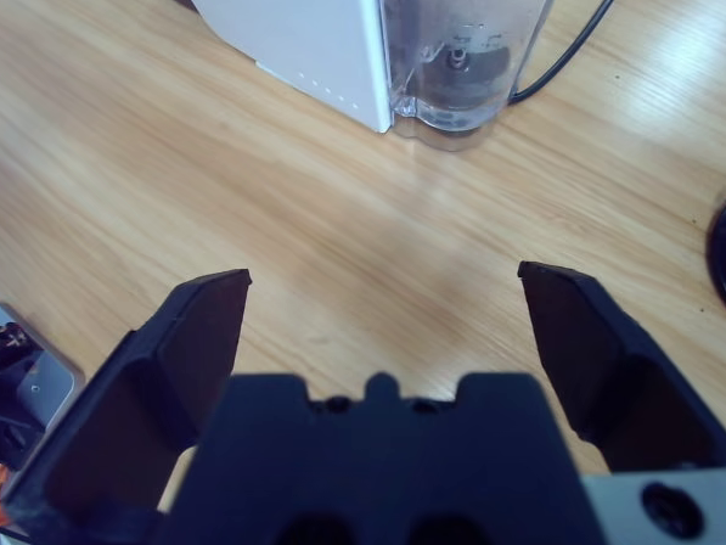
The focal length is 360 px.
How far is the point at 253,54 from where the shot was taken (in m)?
0.293

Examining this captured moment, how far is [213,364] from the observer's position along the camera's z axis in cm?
9.7

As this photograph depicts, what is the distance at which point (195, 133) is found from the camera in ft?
0.982

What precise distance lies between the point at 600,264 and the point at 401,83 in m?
0.175

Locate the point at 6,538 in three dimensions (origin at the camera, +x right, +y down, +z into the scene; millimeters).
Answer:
(-263, 195, 251)

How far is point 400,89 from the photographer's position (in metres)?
0.228

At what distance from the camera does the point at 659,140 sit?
0.813 ft

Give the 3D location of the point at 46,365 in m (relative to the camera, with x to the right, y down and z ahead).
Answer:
(-0.230, 0.068, 0.267)

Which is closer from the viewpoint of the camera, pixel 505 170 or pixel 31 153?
pixel 505 170

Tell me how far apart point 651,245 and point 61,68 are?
0.501 meters

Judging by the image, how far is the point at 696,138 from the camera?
0.802ft

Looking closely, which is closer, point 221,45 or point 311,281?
point 311,281

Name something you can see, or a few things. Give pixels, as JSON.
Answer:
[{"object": "black cable", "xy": [577, 43]}]

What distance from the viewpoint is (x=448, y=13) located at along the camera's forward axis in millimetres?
161

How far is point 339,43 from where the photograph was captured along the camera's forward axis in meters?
0.210

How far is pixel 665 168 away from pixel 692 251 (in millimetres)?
61

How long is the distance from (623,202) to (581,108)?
0.076m

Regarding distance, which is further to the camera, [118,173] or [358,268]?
[118,173]
